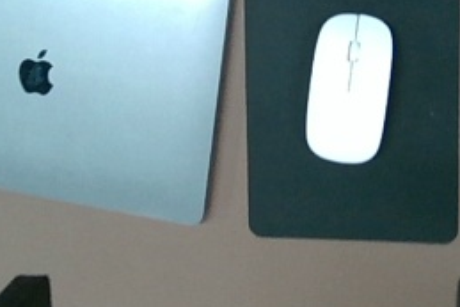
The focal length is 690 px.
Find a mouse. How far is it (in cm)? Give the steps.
Location: (348, 98)
Endpoints: (339, 161), (359, 13)
Apparent span = √((359 - 339)² + (161 - 13)²) = 149 px
Physical span ≈ 11.4 cm
Depth = focal length × physical span / apparent span = 690 × 11.4 / 149 = 52.8 cm
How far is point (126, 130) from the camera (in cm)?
55.1
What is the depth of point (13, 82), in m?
0.561
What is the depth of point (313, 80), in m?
0.524
